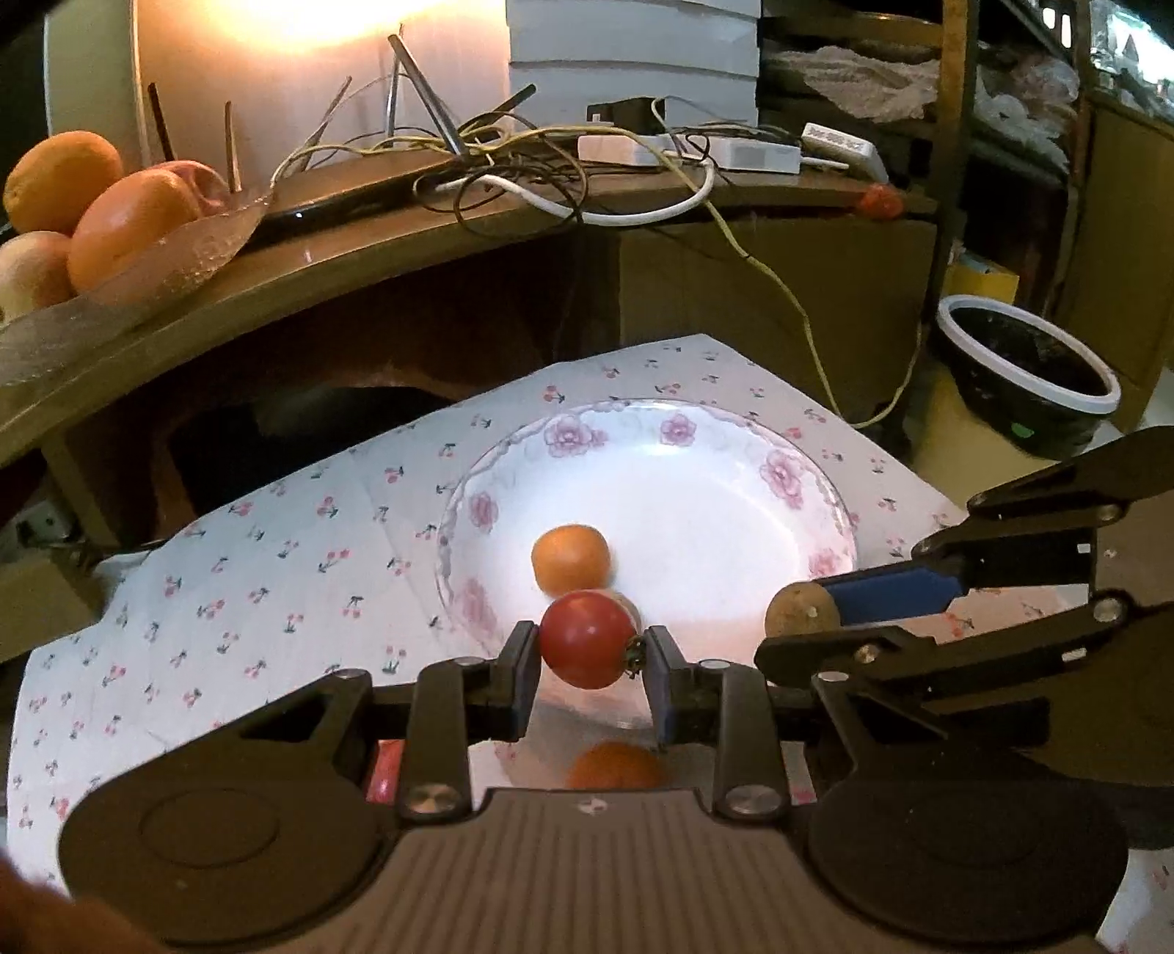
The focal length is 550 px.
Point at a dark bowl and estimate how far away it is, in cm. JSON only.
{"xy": [1026, 375], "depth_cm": 39.1}
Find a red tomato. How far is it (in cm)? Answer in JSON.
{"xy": [588, 639], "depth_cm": 13.7}
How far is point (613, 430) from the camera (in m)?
0.286
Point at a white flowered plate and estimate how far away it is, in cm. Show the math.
Position in the image: (733, 514)
Edges: (441, 525), (853, 535)
Span in pixels = √((853 - 441)² + (535 - 525)²) = 412 px
Actual span ≈ 17.7 cm
Depth = focal length × actual span / span in pixels = 550 × 17.7 / 412 = 23.6 cm
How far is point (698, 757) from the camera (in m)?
0.183
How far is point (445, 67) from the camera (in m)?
0.462
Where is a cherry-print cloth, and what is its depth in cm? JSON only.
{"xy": [257, 573], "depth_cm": 25.3}
